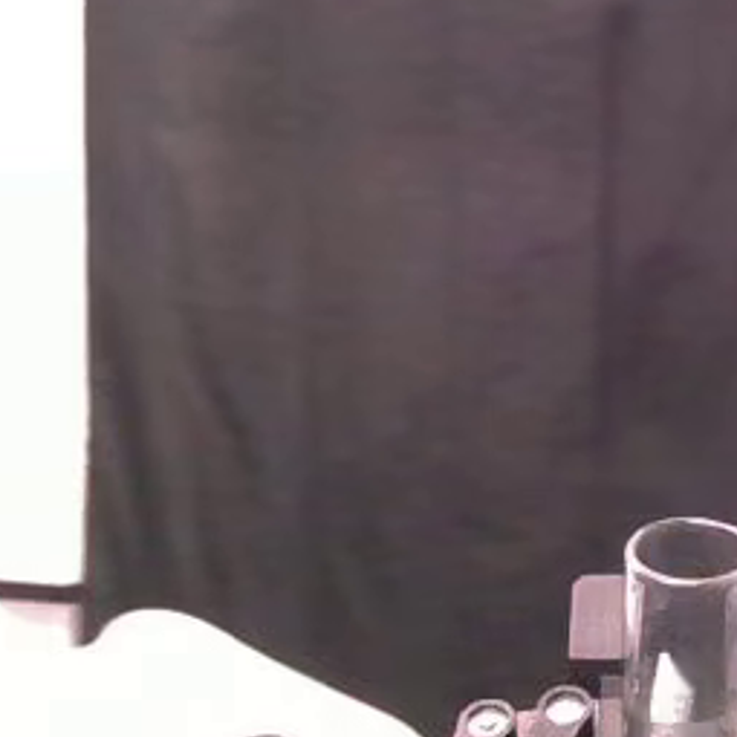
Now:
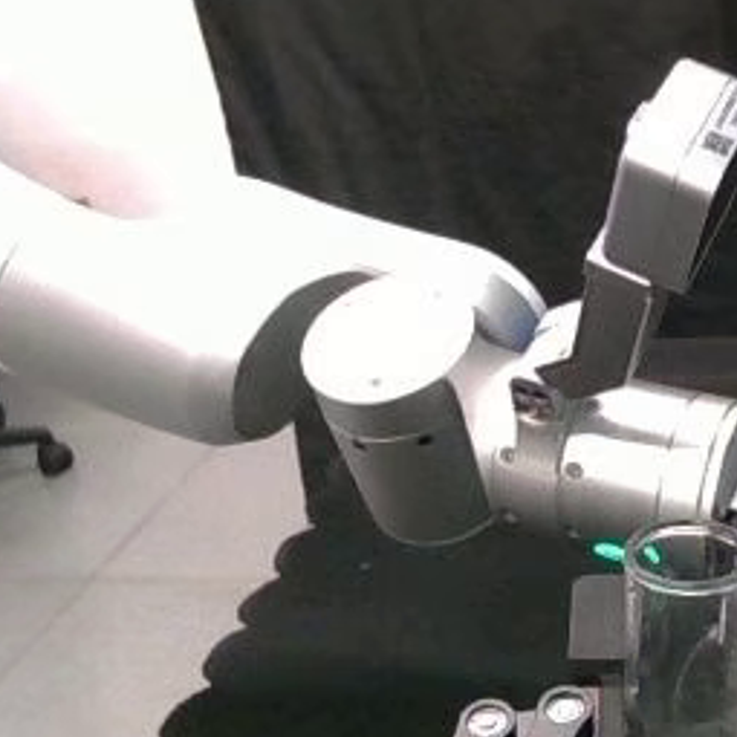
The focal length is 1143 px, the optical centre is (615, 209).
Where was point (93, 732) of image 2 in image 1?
out of view
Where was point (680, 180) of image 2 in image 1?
out of view
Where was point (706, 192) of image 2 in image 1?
out of view
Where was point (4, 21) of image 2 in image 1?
out of view
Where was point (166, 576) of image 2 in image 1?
out of view
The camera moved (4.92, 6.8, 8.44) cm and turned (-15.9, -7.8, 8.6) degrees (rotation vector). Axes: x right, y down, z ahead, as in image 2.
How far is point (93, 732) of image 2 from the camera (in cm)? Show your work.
In image 1: out of view, so can't triangulate
Depth by eye ≈ 144.5 cm
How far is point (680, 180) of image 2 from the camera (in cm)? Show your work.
In image 1: out of view, so can't triangulate
Depth by eye ≈ 25.7 cm
